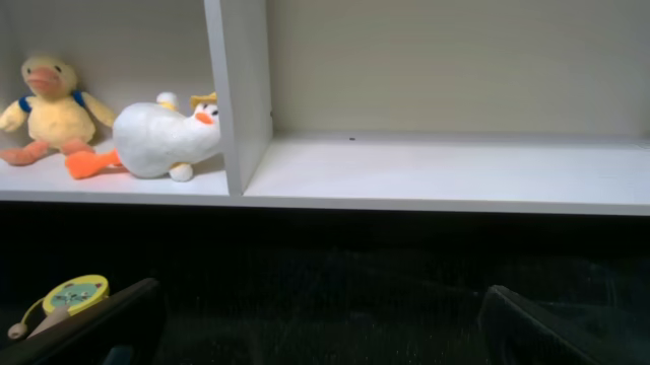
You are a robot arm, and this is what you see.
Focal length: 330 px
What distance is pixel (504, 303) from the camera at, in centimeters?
8.6 centimeters.

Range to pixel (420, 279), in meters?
0.338 meters.

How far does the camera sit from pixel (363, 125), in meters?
0.476 meters.

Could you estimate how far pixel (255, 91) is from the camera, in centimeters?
37.1 centimeters.

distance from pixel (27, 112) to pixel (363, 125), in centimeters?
41.3 centimeters.

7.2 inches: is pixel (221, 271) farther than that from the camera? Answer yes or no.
Yes.

